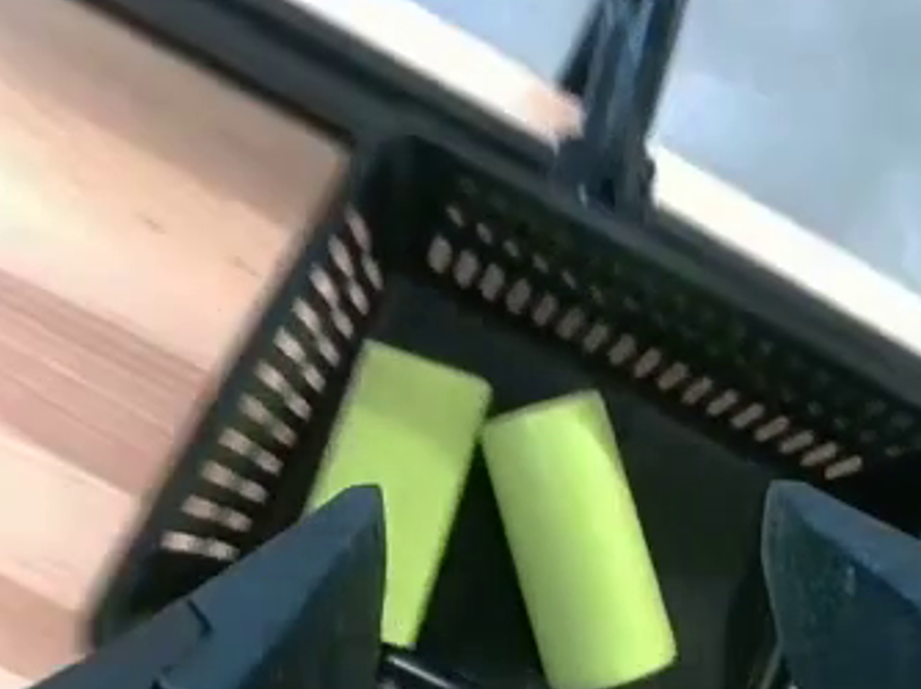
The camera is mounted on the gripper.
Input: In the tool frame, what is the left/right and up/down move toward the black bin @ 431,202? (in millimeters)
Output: Shift 25 millimeters to the left and 23 millimeters up.
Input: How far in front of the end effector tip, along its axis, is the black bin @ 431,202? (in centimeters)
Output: Around 8.8 centimeters forward.
